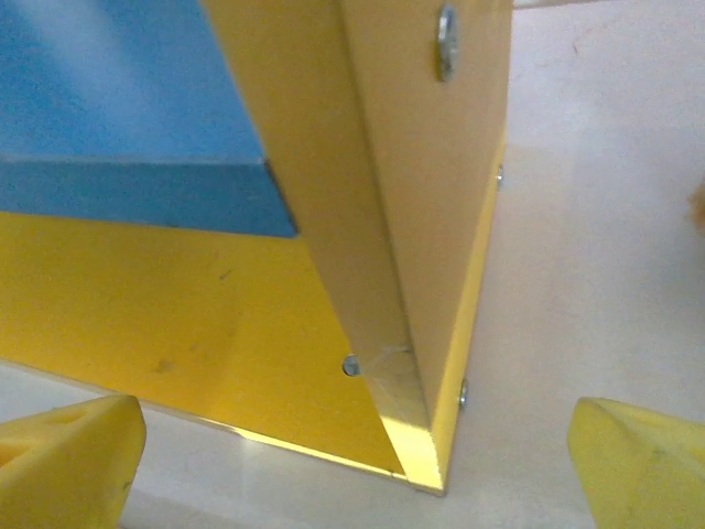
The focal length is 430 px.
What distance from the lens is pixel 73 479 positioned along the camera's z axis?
72 mm

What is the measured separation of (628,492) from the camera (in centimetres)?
7.6

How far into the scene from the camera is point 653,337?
0.162m

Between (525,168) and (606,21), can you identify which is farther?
(606,21)

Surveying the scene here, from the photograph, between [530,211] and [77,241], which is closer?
[530,211]

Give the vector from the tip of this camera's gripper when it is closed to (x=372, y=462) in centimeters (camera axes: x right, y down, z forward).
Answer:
(0.6, 3.3, 5.2)

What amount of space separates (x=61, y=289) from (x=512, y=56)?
1.077ft

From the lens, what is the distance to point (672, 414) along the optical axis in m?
0.144

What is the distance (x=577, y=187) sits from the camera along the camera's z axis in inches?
8.48

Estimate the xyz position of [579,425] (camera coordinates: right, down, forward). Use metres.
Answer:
(0.049, 0.034, 0.091)

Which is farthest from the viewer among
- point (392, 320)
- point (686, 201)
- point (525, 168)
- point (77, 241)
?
point (77, 241)

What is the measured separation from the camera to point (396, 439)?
0.111 meters

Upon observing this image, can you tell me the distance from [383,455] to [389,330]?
0.308ft

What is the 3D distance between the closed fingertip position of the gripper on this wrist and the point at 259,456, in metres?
0.090

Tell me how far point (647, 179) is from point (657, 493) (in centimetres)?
18.7

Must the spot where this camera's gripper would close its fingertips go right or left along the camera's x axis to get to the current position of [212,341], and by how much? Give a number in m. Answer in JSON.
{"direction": "left", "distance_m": 0.064}

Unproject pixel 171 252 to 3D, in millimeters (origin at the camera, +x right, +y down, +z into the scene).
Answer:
(-100, -7, 242)

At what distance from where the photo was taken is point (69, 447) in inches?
2.83

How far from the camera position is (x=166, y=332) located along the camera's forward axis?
0.205 metres

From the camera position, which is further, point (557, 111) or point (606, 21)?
point (606, 21)

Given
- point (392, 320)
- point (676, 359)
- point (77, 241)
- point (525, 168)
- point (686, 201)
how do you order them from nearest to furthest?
point (392, 320)
point (676, 359)
point (686, 201)
point (525, 168)
point (77, 241)

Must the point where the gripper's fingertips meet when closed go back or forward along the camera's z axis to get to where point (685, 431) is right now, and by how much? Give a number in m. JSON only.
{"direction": "back", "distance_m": 0.020}

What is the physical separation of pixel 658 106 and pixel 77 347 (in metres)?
0.335

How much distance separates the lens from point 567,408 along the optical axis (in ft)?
0.500

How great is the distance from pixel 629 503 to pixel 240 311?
0.163 meters

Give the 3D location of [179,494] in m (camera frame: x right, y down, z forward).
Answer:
(-0.065, 0.087, 0.163)

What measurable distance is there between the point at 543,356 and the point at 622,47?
236mm
